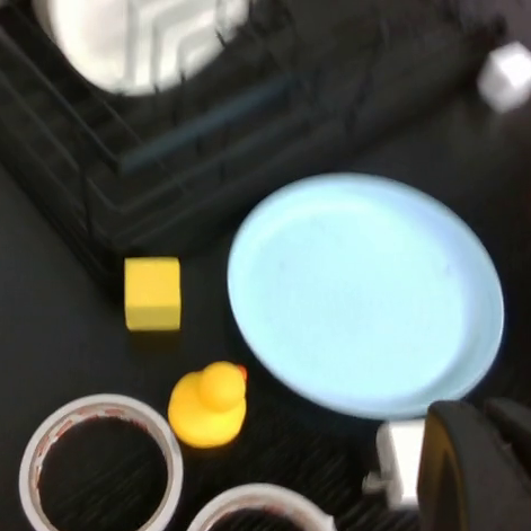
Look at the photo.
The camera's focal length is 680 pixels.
**Estimate depth: the white block near column 510, row 78.
(A) 833 mm
(B) 589 mm**
B

**Give your best guess for how wide the blue plate is.
(A) 193 mm
(B) 327 mm**
A

**camera to the tape roll near column 98, row 406 distance pls
(A) 772 mm
(B) 237 mm
(C) 131 mm
(D) 428 mm**
D

**Report the depth value at the blue plate.
(A) 235 mm
(B) 491 mm
(C) 112 mm**
B

